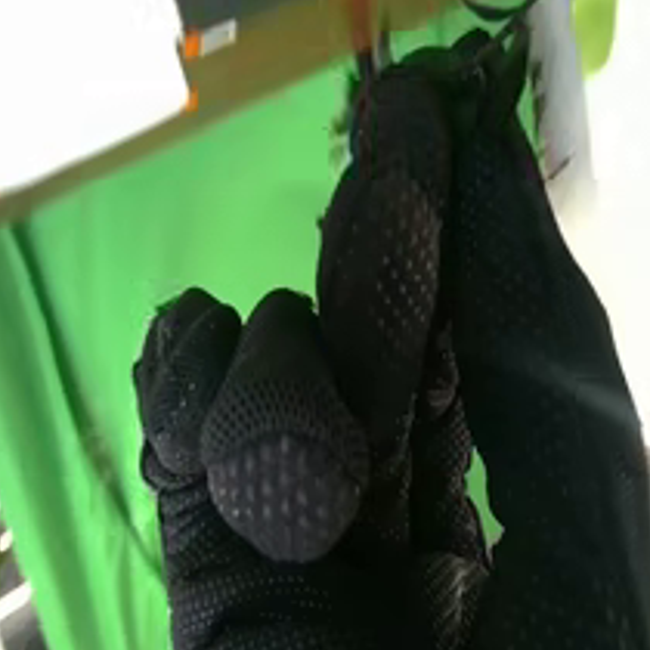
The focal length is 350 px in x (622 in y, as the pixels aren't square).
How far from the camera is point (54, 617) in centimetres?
113.9

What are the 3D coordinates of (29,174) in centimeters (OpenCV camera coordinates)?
(-22.5, -6.4, 26.9)

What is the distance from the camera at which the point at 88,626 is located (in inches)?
45.60

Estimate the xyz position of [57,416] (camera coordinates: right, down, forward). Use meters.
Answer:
(-0.841, 0.162, 1.104)

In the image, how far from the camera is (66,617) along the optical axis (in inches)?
45.10

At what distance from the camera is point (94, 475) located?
113.4 cm

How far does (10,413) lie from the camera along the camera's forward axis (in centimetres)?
107.9

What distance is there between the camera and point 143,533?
1.183 meters

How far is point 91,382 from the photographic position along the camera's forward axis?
44.15 inches

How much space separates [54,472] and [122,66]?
121.4cm

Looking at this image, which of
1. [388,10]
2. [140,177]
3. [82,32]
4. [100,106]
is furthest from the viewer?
[140,177]

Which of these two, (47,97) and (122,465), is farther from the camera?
(122,465)

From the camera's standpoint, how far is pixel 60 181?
30.2cm

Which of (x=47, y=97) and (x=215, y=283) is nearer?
(x=47, y=97)

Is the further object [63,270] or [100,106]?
[63,270]

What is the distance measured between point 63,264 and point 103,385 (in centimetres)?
23.8

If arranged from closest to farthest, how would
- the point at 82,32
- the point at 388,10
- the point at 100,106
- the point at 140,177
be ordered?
the point at 82,32 → the point at 100,106 → the point at 388,10 → the point at 140,177

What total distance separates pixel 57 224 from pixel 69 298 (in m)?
0.130

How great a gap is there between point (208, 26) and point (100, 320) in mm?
1081

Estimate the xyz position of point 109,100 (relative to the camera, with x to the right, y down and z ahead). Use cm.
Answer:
(-14.6, -8.5, 23.8)

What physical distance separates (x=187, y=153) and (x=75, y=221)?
367 millimetres

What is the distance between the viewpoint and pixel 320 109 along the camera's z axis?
107.7 cm

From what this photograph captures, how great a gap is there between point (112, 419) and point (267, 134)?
2.343ft
